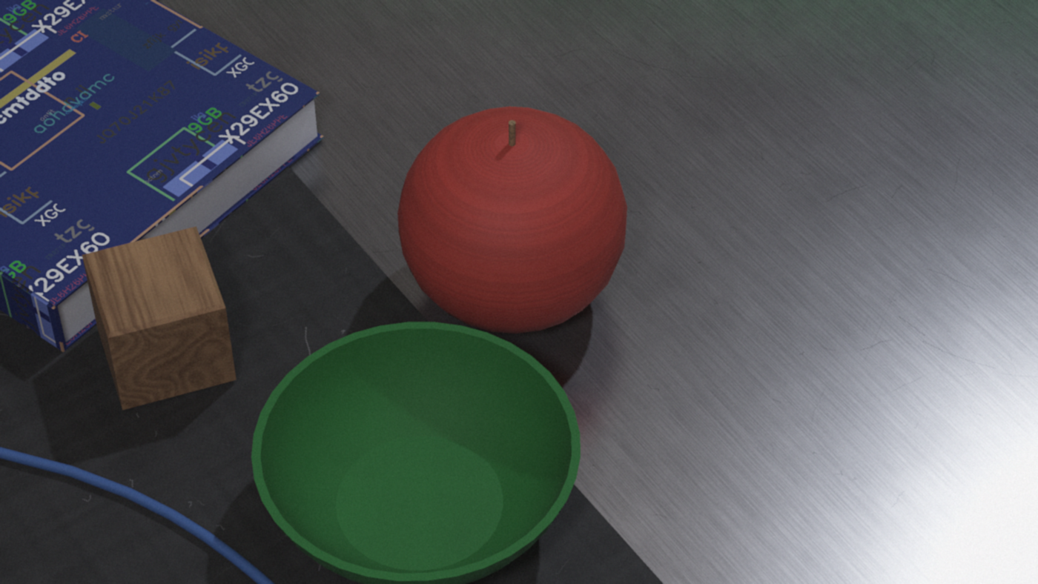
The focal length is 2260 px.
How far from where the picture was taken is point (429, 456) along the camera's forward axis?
0.790 metres

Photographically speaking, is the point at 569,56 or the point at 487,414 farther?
the point at 569,56

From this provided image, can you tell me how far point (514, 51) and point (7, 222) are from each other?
226mm

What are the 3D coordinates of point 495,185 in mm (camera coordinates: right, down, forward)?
(-8, -37, 783)

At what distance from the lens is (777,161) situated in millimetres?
896

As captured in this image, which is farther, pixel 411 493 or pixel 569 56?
pixel 569 56

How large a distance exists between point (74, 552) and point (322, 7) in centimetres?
29.1

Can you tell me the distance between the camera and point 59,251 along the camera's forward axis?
2.717 feet

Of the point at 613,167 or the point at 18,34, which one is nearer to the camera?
the point at 613,167

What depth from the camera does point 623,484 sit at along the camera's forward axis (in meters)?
0.789

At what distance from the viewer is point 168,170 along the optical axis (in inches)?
33.72

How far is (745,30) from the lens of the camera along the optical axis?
948mm

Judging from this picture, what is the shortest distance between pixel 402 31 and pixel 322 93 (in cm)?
4.9

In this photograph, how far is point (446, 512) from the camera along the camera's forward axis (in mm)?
774

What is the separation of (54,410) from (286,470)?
99mm

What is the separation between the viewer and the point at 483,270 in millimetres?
786

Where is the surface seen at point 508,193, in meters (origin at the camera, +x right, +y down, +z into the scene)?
(-0.003, -0.034, 0.782)

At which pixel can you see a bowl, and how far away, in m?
(416, 453), 0.791 m
